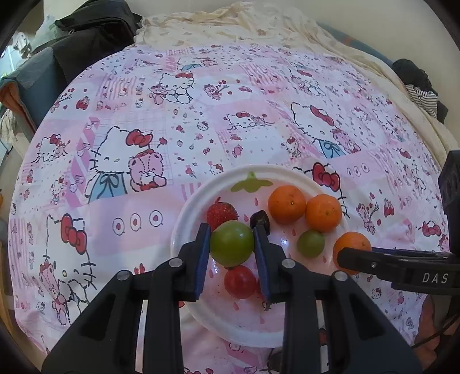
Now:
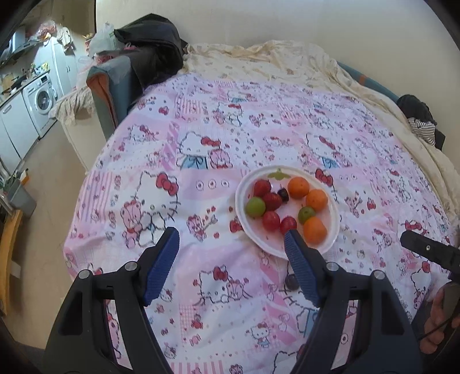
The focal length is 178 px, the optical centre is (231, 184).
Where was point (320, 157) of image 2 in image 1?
[315, 140]
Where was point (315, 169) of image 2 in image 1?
[311, 164]
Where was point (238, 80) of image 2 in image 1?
[197, 45]
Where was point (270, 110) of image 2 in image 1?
[235, 74]
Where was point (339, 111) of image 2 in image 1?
[327, 72]
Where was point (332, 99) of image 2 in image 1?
[315, 60]
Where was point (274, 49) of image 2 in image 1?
[241, 11]
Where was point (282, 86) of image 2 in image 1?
[253, 46]
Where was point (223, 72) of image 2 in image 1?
[179, 39]
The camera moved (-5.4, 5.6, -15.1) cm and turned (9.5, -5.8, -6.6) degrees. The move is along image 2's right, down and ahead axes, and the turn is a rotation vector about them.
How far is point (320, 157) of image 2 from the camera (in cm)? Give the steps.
Match in image 1: (315, 140)
Lens distortion: too large to triangulate
Depth by eye ≈ 40.2 cm
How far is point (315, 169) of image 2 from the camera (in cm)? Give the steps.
Match in image 1: (311, 164)
Lens distortion: too large to triangulate
Depth by eye ≈ 36.1 cm
